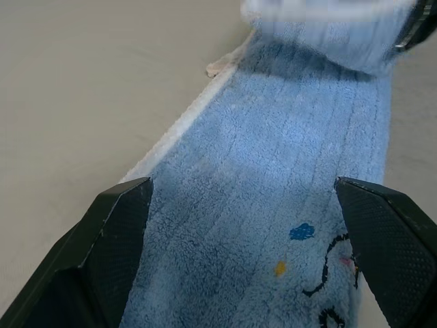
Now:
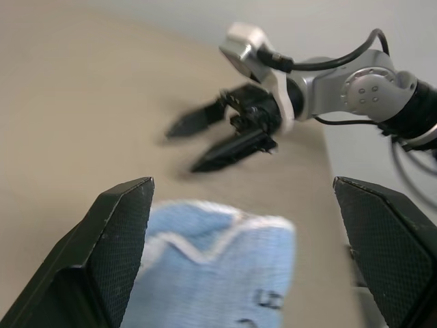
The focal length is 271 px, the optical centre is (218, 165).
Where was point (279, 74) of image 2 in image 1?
out of view
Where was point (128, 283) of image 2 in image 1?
on the gripper
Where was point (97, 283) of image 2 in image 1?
on the gripper
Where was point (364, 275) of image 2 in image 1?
on the gripper
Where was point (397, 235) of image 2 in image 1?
on the gripper
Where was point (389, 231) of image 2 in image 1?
on the gripper
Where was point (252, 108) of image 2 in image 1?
out of view
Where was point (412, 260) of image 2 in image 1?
on the gripper
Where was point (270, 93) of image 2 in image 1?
out of view
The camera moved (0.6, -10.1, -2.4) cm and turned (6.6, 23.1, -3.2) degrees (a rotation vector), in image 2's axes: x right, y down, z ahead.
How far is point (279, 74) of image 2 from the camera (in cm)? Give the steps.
Same point in image 1: out of view, so can't triangulate
Depth by eye ≈ 24.4 cm
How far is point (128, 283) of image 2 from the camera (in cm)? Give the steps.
Same point in image 1: it moves with the camera, so can't triangulate
Depth by eye ≈ 7.7 cm
